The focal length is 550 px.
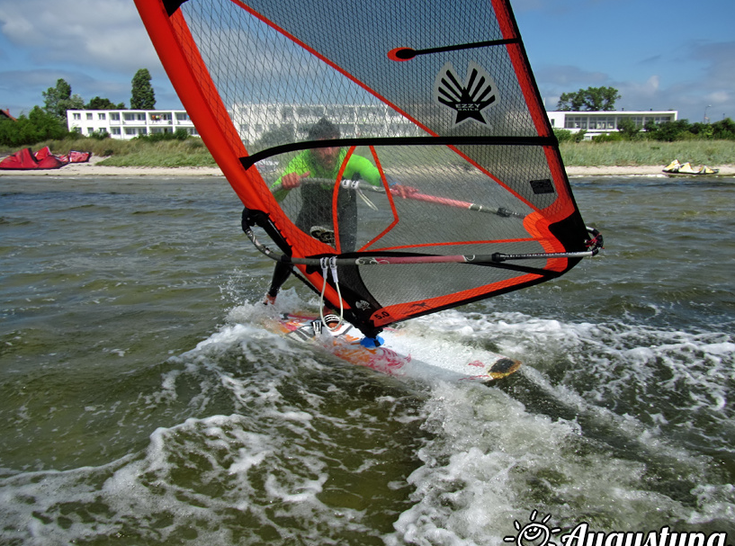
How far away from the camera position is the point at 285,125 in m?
2.85

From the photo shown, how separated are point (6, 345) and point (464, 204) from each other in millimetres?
3561

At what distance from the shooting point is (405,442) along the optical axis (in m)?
2.83

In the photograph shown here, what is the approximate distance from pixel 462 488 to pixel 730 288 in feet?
15.1

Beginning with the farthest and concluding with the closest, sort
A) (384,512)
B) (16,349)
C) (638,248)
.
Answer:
(638,248) > (16,349) > (384,512)

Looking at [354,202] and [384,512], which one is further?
[354,202]

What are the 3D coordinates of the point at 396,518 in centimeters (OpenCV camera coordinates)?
(12, 101, 225)

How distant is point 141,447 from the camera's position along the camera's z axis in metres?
2.76

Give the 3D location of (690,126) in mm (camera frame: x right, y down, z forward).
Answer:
(21577, -9793, 36795)

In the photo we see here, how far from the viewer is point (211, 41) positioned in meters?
2.61

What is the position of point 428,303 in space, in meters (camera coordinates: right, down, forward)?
(0.39, 0.20, 3.52)

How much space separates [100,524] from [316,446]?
3.34 ft

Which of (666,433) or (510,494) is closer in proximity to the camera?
(510,494)

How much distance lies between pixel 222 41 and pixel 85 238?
25.0 ft

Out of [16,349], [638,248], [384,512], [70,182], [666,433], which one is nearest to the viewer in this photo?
[384,512]

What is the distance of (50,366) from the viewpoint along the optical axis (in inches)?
148

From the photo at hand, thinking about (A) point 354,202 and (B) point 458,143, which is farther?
(A) point 354,202

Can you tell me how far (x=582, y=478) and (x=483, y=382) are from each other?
111cm

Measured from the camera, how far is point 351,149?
295 cm

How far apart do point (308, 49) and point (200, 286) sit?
12.9ft

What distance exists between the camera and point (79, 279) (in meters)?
6.24

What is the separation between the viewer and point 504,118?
8.08ft

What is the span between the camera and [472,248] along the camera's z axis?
3137mm
